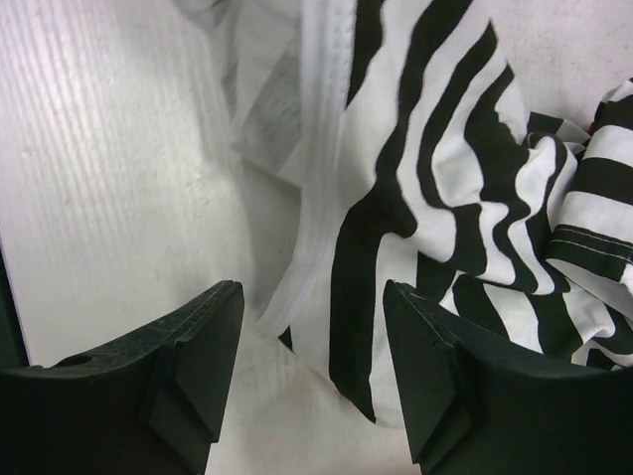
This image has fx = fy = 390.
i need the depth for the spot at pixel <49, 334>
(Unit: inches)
7.0
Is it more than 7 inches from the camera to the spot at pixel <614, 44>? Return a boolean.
True
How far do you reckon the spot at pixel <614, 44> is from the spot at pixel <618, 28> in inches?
0.4
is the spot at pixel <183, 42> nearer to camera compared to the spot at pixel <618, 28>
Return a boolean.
True
